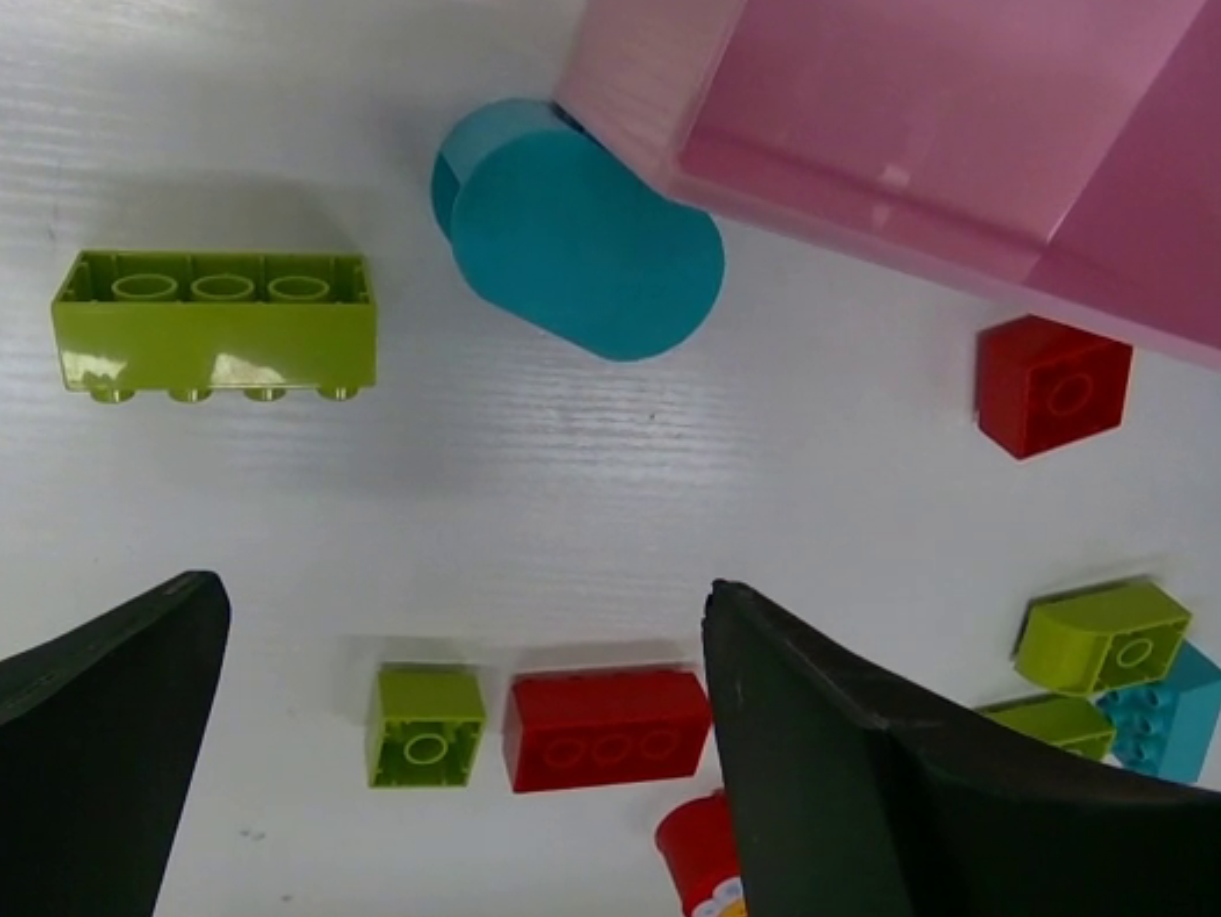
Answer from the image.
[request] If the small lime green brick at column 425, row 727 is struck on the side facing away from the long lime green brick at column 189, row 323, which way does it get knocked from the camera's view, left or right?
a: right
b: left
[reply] b
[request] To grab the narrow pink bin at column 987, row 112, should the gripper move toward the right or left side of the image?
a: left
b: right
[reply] b
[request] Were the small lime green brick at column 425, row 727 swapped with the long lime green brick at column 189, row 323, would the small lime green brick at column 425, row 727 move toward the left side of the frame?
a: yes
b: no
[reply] a
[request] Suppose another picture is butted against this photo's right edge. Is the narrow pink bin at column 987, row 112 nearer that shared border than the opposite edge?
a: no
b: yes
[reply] b
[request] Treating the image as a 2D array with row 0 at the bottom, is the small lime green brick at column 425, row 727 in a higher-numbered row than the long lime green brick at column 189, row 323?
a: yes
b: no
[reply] b
